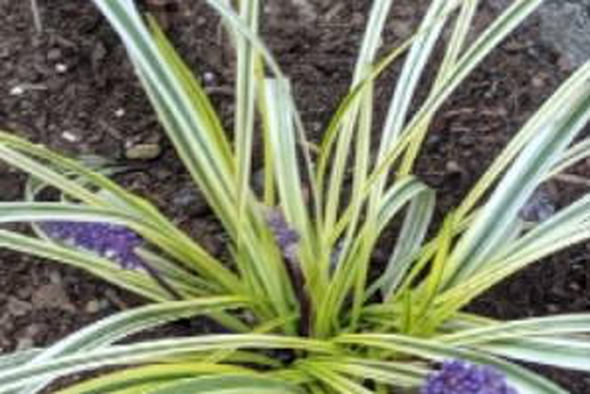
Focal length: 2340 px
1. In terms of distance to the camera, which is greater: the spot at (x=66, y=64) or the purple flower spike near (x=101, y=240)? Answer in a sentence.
Of the pair the spot at (x=66, y=64) and the purple flower spike near (x=101, y=240), the one farther out is the spot at (x=66, y=64).
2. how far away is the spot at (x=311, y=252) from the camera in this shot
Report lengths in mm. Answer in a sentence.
The distance between the lens and the spot at (x=311, y=252) is 816 mm.
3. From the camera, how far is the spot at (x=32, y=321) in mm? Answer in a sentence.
The spot at (x=32, y=321) has a depth from the camera of 882 mm.
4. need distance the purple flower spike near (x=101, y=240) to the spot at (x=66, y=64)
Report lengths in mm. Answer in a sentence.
The purple flower spike near (x=101, y=240) and the spot at (x=66, y=64) sit about 193 mm from each other.
